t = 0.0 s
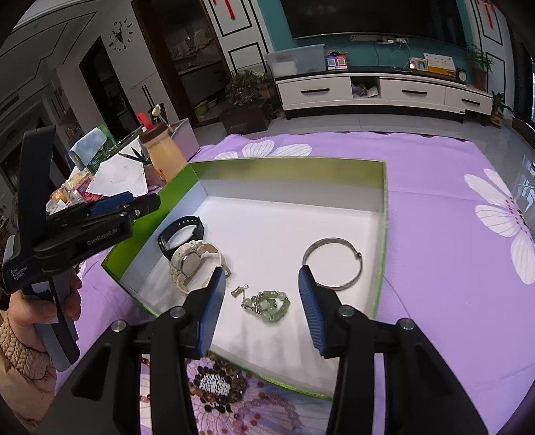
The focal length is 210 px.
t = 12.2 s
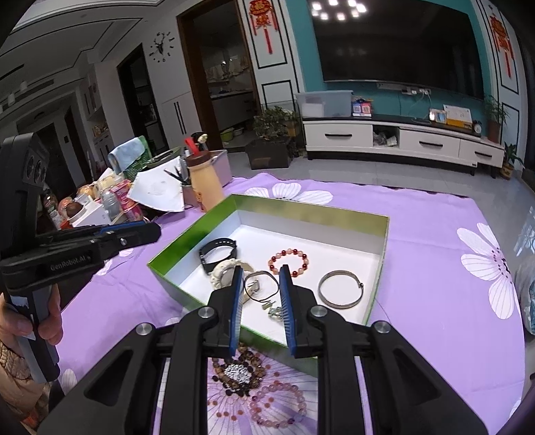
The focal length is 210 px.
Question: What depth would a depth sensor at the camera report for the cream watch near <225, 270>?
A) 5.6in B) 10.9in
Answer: B) 10.9in

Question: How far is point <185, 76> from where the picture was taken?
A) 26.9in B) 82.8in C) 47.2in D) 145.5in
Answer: B) 82.8in

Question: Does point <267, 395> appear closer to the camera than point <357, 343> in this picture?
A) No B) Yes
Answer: A) No

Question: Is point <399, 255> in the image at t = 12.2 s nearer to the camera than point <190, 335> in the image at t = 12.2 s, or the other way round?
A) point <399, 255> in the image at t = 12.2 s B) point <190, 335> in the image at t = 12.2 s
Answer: B) point <190, 335> in the image at t = 12.2 s

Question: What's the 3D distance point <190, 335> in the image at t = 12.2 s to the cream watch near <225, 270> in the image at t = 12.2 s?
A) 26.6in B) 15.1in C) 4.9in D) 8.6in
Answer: D) 8.6in

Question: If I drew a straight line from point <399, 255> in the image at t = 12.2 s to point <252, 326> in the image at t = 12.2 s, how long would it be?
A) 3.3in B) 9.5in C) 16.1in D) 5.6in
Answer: B) 9.5in

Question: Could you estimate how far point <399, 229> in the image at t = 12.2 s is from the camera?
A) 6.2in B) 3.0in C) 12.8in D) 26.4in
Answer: C) 12.8in

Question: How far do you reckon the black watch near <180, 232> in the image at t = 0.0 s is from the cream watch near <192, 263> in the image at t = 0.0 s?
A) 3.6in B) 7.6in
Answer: A) 3.6in

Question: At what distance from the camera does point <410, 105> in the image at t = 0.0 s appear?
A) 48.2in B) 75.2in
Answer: A) 48.2in

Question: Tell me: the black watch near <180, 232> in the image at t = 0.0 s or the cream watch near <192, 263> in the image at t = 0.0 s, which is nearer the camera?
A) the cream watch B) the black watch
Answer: A) the cream watch

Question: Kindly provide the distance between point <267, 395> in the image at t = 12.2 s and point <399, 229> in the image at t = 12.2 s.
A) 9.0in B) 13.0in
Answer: B) 13.0in

